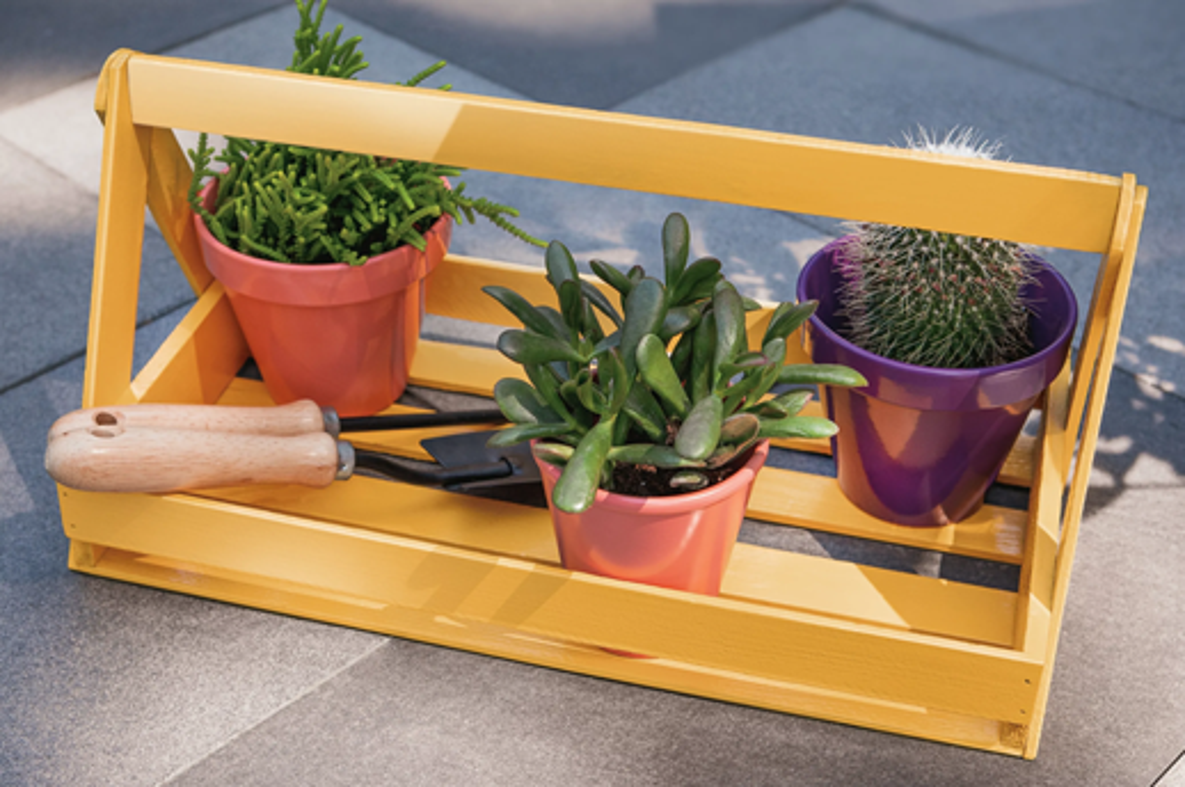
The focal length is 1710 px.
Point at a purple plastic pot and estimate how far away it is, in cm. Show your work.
Location: (929, 408)
Endpoints: (831, 442), (1069, 348)
Span in pixels = √((1069 - 831)² + (442 - 348)²) = 256 px
Physical span ≈ 12.1 cm
Depth = focal length · physical span / span in pixels = 1710 · 12.1 / 256 = 80.8 cm
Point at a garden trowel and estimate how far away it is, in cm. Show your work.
Location: (261, 447)
Endpoints: (51, 447), (527, 451)
Span in pixels = √((527 - 51)² + (451 - 447)²) = 476 px
Physical span ≈ 21.8 cm
Depth = focal length · physical span / span in pixels = 1710 · 21.8 / 476 = 78.3 cm
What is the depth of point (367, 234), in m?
0.86
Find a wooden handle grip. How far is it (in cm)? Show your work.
Location: (186, 460)
Endpoints: (46, 460), (337, 460)
Span in pixels = 337 - 46 = 291 px
Physical span ≈ 13.0 cm
Depth = focal length · physical span / span in pixels = 1710 · 13.0 / 291 = 76.4 cm
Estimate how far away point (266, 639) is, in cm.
80.2
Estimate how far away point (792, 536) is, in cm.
86.2
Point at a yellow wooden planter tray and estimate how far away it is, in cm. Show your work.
Location: (509, 545)
Endpoints: (97, 298), (1076, 536)
Span in pixels = √((1076 - 97)² + (536 - 298)²) = 1008 px
Physical span ≈ 45.5 cm
Depth = focal length · physical span / span in pixels = 1710 · 45.5 / 1008 = 77.2 cm
